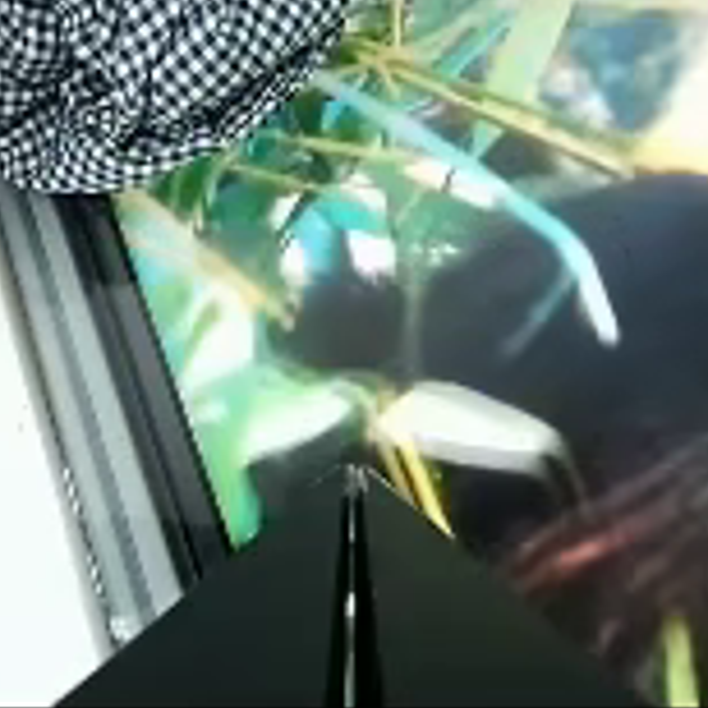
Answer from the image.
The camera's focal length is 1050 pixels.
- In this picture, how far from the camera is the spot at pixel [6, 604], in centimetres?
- I'd estimate 53.8 cm.
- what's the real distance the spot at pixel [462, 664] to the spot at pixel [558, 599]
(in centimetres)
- Looks like 33.6 cm.
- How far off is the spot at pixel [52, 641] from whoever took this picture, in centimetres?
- The camera is 51.8 cm from the spot at pixel [52, 641].
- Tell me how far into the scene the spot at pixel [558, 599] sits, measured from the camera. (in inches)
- I'd say 17.1 in.
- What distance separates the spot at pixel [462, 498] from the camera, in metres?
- Roughly 0.472 m.
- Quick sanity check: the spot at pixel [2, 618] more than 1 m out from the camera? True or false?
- false
